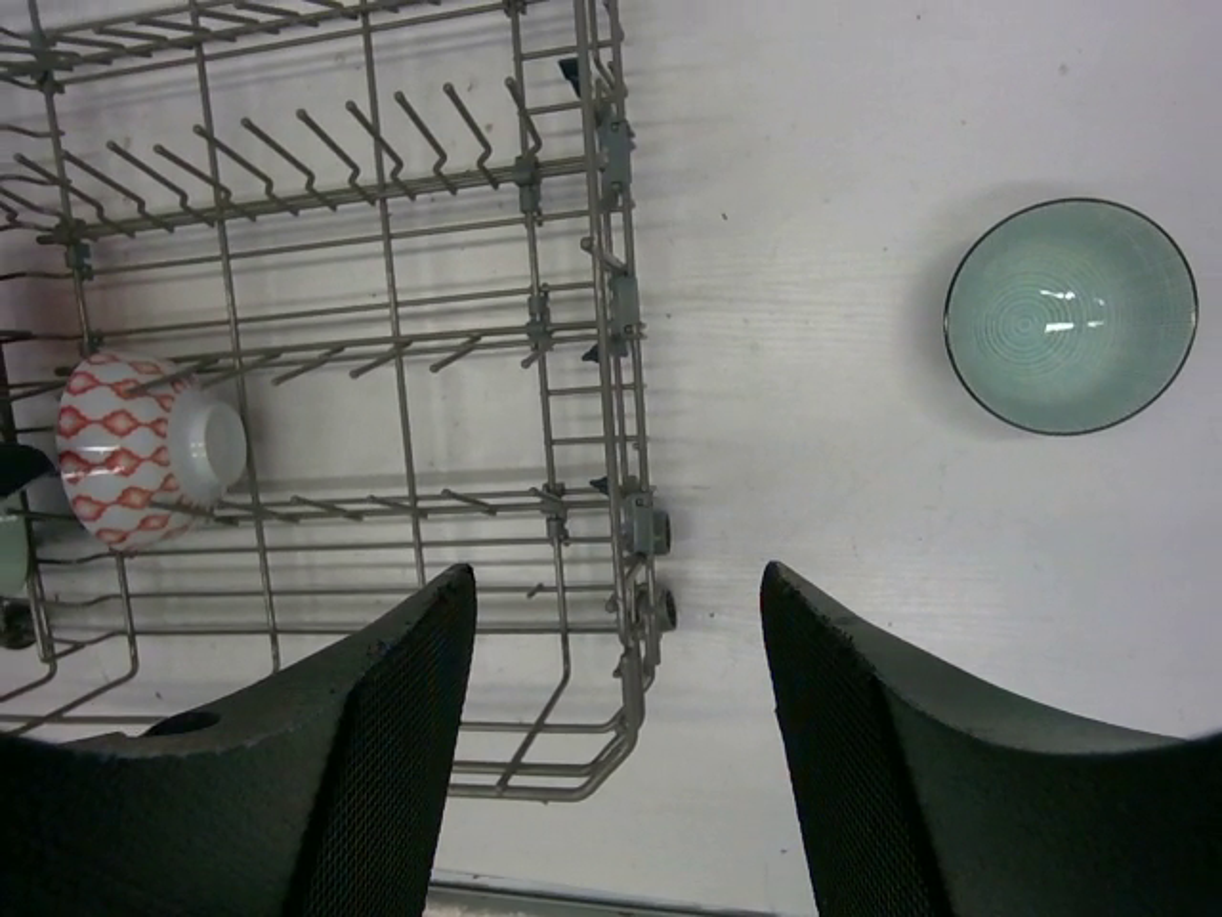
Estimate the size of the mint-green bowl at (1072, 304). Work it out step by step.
Real span ≈ 11.2 cm
Edge pixels: (1019, 212), (1122, 419)
Apparent span = sqrt((1122 - 1019)^2 + (419 - 212)^2) = 231 px
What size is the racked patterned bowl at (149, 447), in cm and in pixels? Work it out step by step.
Real span ≈ 9.5 cm
Edge pixels: (82, 522), (191, 377)
Apparent span = sqrt((191 - 82)^2 + (522 - 377)^2) = 181 px
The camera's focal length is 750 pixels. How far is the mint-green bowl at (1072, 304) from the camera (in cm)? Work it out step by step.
Distance = focal length * real span / apparent span = 750 * 11.2 / 231 = 36.4 cm
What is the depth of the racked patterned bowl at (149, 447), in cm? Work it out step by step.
Distance = focal length * real span / apparent span = 750 * 9.5 / 181 = 39.4 cm
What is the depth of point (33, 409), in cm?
52.2
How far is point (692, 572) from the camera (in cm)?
45.8
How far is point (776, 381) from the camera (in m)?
0.435
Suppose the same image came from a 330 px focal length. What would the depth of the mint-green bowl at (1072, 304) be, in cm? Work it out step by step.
Distance = focal length * real span / apparent span = 330 * 11.2 / 231 = 16.0 cm
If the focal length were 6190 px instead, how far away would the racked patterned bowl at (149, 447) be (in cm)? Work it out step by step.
Distance = focal length * real span / apparent span = 6190 * 9.5 / 181 = 324.9 cm
